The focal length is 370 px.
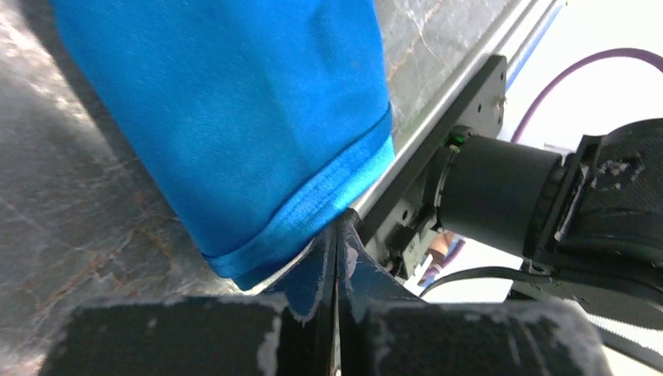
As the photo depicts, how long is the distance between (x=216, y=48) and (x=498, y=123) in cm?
26.4

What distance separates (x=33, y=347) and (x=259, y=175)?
0.065 metres

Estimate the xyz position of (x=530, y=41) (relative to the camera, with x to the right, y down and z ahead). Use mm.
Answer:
(184, -135, 329)

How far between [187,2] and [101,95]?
0.026 meters

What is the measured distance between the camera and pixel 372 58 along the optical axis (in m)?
0.116

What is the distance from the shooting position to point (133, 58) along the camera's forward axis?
72mm

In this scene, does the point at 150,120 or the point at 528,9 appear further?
the point at 528,9

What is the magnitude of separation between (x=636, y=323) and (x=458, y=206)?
9.2 centimetres

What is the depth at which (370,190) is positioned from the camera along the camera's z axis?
186mm

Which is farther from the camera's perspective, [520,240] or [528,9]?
[528,9]

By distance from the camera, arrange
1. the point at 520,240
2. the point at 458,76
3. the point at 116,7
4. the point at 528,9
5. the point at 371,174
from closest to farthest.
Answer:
the point at 116,7 < the point at 371,174 < the point at 520,240 < the point at 458,76 < the point at 528,9

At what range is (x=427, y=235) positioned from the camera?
0.229 m

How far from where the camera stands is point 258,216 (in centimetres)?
10.1

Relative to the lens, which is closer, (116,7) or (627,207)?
(116,7)

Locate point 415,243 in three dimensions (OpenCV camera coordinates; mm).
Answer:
(50, 33, 218)

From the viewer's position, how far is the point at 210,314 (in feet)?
0.109

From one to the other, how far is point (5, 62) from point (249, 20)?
0.153 ft

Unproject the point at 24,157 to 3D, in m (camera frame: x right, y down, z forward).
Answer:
(-0.062, -0.006, 0.074)

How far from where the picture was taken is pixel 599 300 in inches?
6.00

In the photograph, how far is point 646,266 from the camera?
14.1cm

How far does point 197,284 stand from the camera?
117 mm

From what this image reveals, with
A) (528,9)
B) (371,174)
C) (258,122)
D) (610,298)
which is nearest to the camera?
(258,122)

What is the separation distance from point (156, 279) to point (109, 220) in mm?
24
